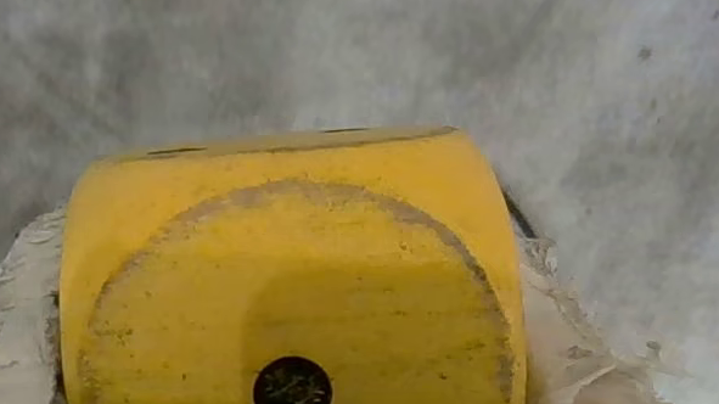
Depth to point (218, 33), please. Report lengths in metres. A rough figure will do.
0.46

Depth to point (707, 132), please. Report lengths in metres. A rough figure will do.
0.51

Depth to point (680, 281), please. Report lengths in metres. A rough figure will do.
0.53

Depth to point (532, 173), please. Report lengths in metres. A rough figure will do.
0.50

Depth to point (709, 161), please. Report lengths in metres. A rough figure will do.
0.52

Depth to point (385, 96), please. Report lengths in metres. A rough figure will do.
0.48

